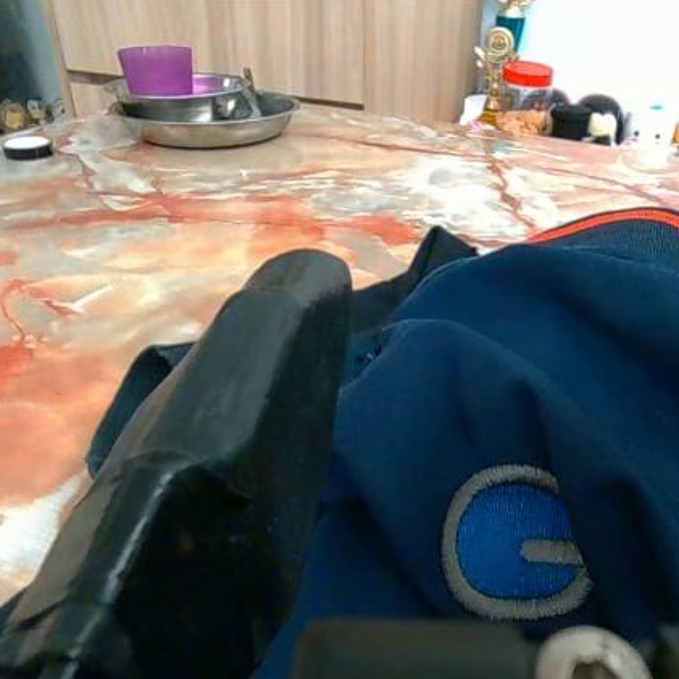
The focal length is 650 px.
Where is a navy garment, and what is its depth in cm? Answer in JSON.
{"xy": [539, 413], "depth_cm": 11.7}
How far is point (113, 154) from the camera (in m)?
0.607
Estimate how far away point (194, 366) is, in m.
0.064
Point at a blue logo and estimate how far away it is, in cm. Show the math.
Location: (515, 566)
Edge pixels: (481, 471), (531, 617)
Size in the image = sqrt((531 - 481)^2 + (617 - 471)^2) = 154 px
Physical size: about 2.6 cm
Depth = focal length * physical size / size in the image = 650 * 2.6 / 154 = 11.0 cm
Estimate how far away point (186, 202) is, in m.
0.496
